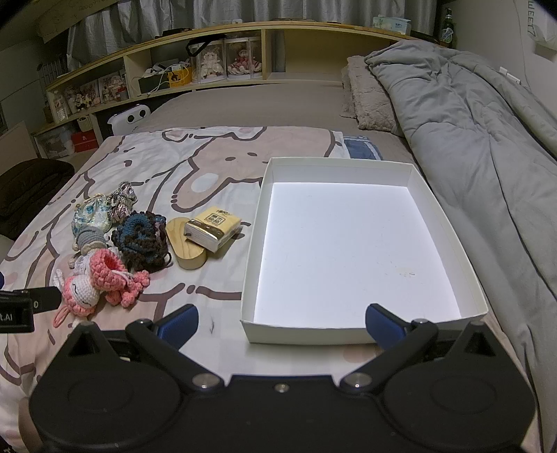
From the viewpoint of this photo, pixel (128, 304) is 26.8 cm away.
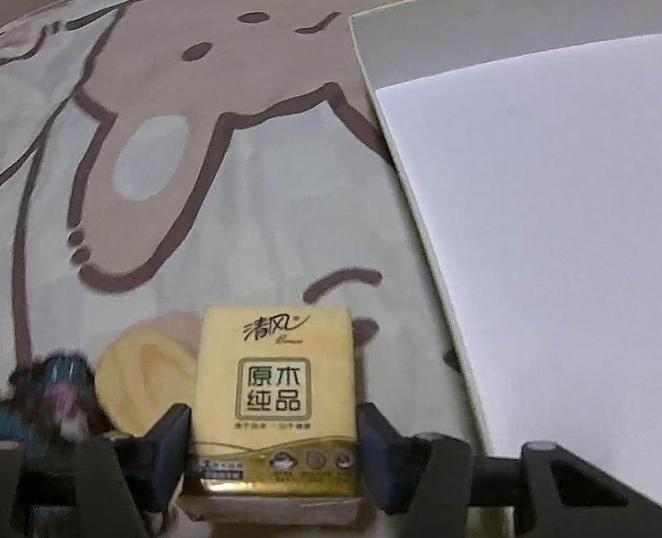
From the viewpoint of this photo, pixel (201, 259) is 23.4 cm away.
